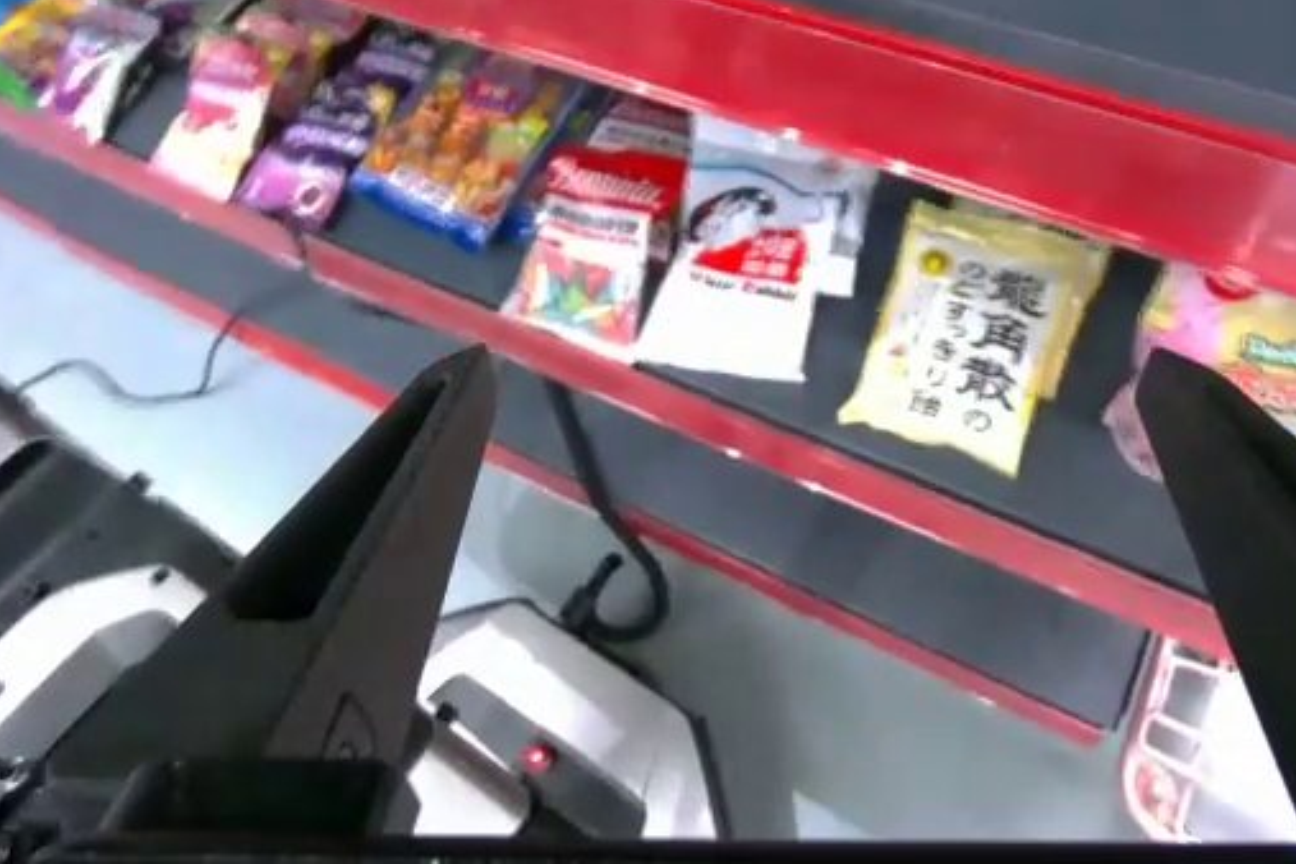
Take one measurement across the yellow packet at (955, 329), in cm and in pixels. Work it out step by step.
Real size ≈ 14.0 cm
Opposite edges: (885, 305), (1061, 367)
Apparent size = √((1061 − 885)² + (367 − 305)²) = 187 px
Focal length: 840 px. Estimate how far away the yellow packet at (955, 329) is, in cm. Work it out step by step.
Depth = focal length × real size ÷ apparent size = 840 × 14.0 ÷ 187 = 62.9 cm
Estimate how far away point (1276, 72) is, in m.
0.204
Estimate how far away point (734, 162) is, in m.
0.675
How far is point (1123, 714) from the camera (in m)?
0.937
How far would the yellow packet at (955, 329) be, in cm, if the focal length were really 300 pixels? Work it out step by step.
Depth = focal length × real size ÷ apparent size = 300 × 14.0 ÷ 187 = 22.5 cm
